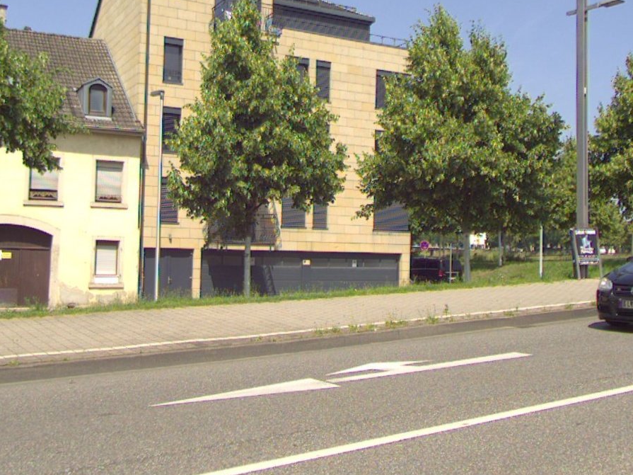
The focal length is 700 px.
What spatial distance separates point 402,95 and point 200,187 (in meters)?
7.42

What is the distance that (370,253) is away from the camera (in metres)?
32.1

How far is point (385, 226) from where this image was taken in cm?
3243

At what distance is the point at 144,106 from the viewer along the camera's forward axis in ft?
86.3

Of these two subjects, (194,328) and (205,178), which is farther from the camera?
(205,178)

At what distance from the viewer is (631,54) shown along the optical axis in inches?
996

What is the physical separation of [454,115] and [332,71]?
12.5m

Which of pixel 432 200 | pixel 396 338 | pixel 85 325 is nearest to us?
pixel 85 325

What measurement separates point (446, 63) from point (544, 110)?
298cm

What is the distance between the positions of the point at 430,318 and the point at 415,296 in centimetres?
244

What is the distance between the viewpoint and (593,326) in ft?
35.2

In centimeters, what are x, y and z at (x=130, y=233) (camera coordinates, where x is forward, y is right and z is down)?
(2588, -710, -11)

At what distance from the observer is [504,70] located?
20.4 meters

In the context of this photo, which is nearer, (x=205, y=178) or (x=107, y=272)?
(x=205, y=178)

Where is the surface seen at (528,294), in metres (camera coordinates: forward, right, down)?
(13.95, 3.98, 1.02)

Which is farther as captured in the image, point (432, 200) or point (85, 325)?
point (432, 200)

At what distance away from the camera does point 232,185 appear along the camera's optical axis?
15612 millimetres

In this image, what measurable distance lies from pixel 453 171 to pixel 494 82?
9.21 ft

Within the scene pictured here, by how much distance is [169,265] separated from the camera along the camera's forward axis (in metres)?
27.2

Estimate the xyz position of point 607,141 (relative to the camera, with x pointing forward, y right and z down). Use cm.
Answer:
(2566, 1002, -323)

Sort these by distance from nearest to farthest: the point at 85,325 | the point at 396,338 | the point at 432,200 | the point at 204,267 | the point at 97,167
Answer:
the point at 85,325
the point at 396,338
the point at 432,200
the point at 97,167
the point at 204,267

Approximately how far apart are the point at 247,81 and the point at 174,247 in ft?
42.2

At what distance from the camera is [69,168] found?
80.7 ft
